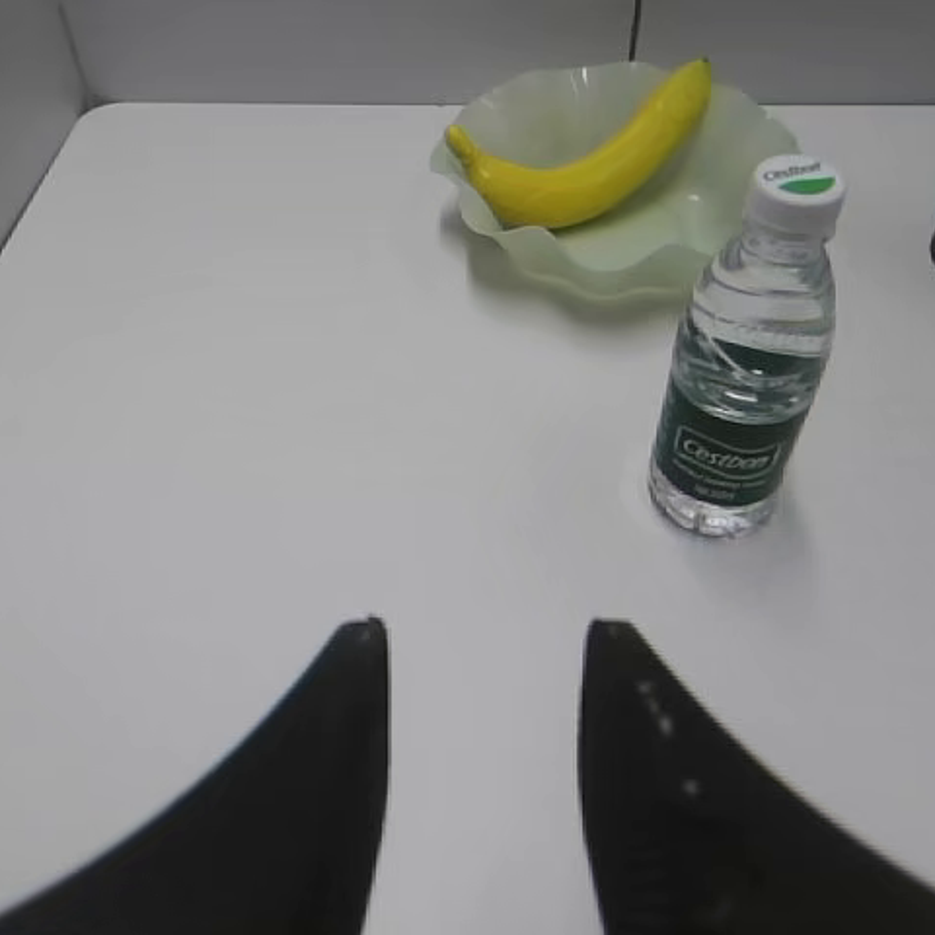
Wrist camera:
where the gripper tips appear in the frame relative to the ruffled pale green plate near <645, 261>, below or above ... below
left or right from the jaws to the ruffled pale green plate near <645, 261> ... right
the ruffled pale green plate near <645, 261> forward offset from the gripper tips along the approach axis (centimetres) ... 40.1
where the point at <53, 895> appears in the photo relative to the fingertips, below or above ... below
